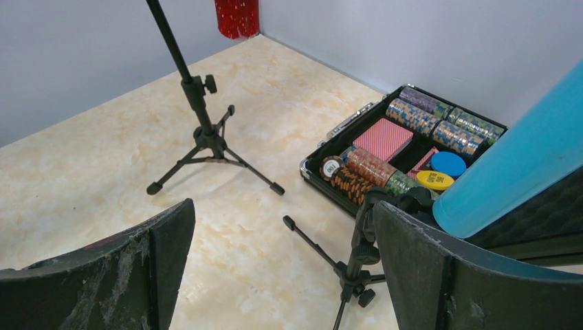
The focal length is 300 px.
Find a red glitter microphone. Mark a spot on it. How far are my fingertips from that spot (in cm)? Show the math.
Where the fingertips would meet: at (283, 208), depth ≈ 14.9 cm
Red glitter microphone: at (237, 13), depth ≈ 26.9 cm
Ahead = object depth - fingertip depth = 26.9 - 14.9 = 12.0 cm
Right of the fingertips ≈ -4.5 cm
Down from the fingertips ≈ -16.0 cm
Total distance = √(ahead² + right² + down²) = √(12.0² + (-4.5)² + (-16.0)²) = 20.5 cm
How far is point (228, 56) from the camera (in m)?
0.74
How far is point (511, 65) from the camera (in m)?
0.45
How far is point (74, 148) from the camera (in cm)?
54.1
